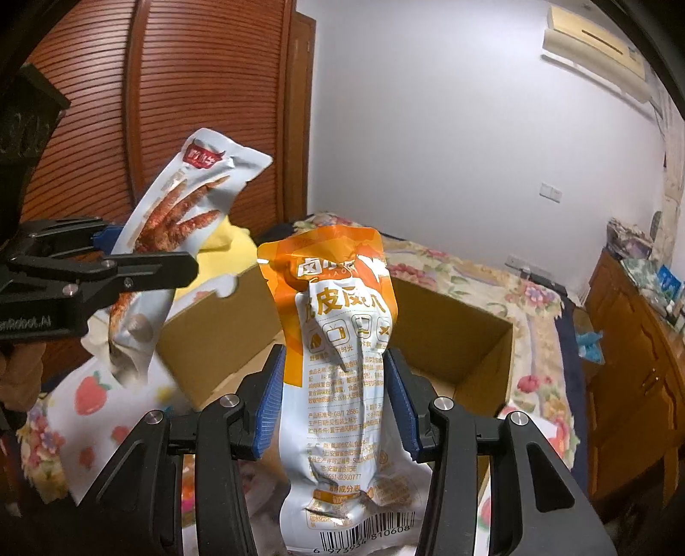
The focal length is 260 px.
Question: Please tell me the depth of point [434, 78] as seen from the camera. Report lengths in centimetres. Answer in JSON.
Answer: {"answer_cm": 131.9}

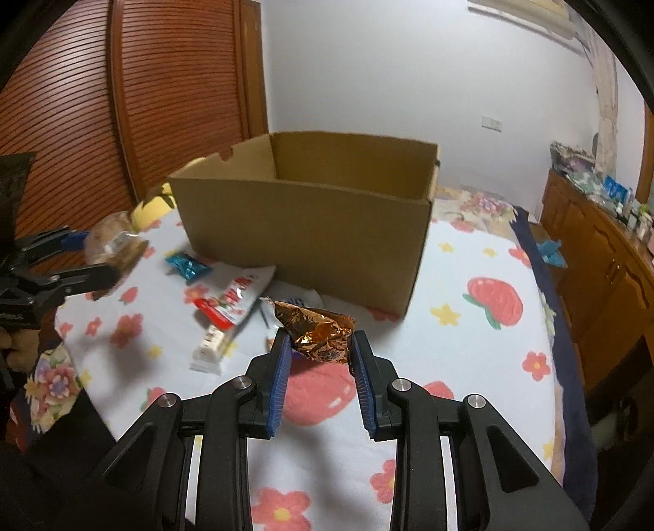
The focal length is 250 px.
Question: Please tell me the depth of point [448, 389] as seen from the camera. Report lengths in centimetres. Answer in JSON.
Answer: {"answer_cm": 17.1}

